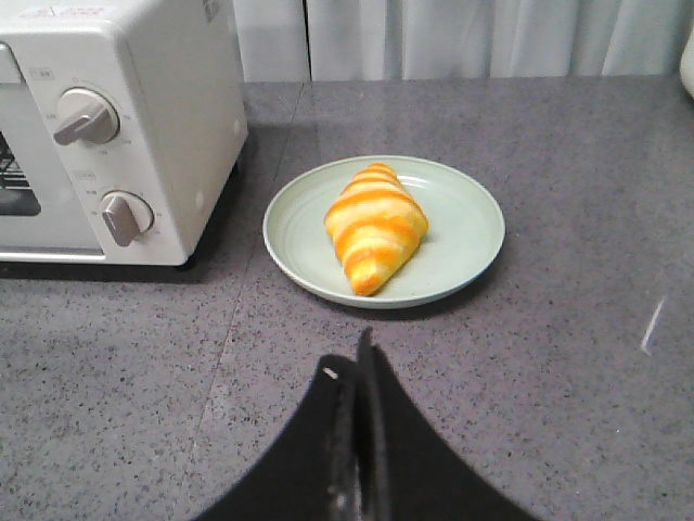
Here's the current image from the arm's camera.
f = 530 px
1. which direction does the plate at pixel (461, 244) have to move sideways to be centered in the pic?
Left
2. What direction should the gripper shift laterally to get farther from the bread?
Left
3. Would 20 cm of travel straight ahead put the fingertips further forward than the bread? (yes/no)
No
